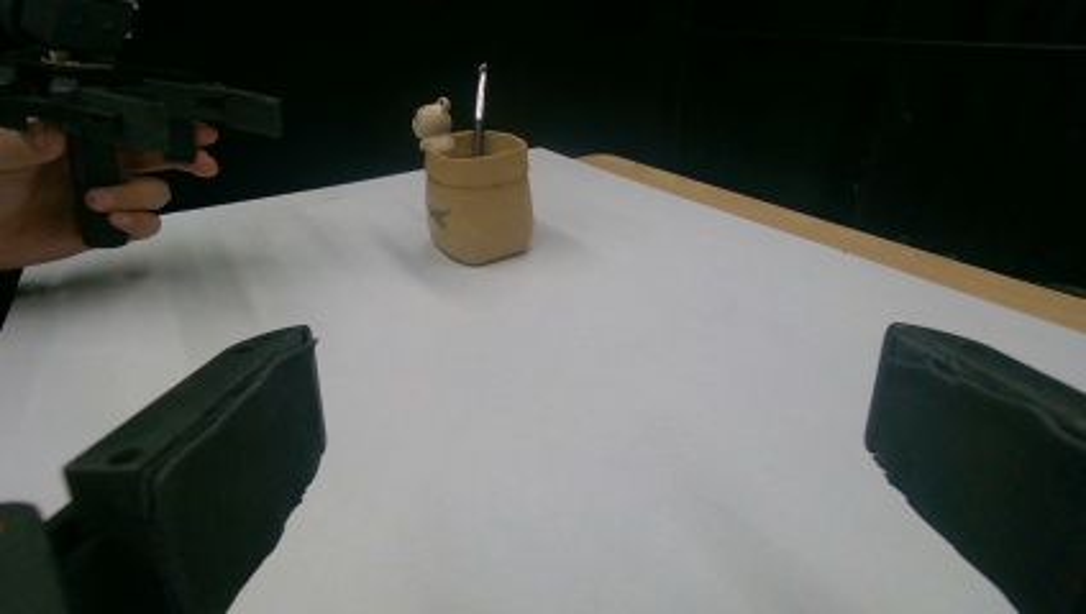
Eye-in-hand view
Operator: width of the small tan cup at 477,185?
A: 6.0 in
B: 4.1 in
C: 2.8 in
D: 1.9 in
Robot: C: 2.8 in
